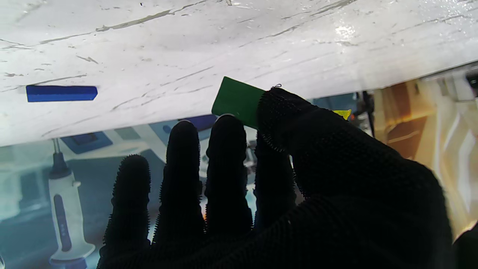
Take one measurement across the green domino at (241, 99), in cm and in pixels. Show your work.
True size ≈ 1.8 cm
Edge pixels: (235, 116), (247, 84)
Apparent size = sqrt((247 - 235)^2 + (116 - 84)^2) = 34 px
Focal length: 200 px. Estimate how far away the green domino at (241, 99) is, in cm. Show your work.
Depth = focal length * true size / apparent size = 200 * 1.8 / 34 = 10.6 cm
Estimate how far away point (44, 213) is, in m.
0.42
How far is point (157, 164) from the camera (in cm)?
55.5
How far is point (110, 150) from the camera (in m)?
0.51
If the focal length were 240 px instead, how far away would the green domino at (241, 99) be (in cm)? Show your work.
Depth = focal length * true size / apparent size = 240 * 1.8 / 34 = 12.7 cm
